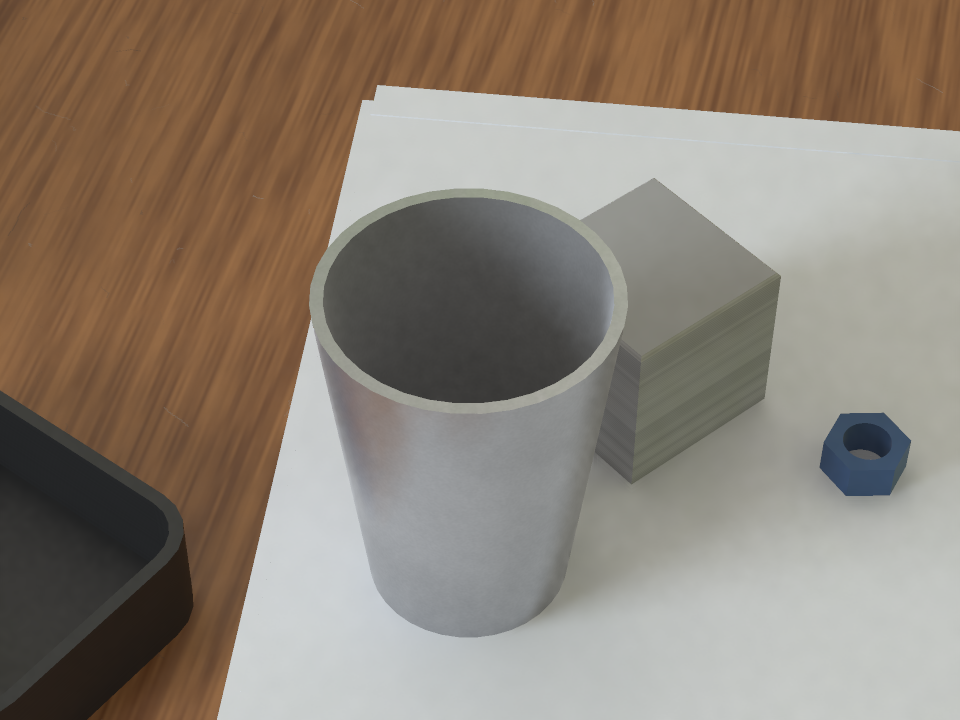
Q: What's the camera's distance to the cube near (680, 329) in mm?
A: 570 mm.
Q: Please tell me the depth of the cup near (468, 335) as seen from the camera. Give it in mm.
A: 562 mm.
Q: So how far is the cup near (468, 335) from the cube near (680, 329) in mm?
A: 52 mm.
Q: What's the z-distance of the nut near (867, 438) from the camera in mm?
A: 602 mm.
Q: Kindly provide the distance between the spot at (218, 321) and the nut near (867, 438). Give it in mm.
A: 639 mm.
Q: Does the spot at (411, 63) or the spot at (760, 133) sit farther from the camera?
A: The spot at (411, 63).
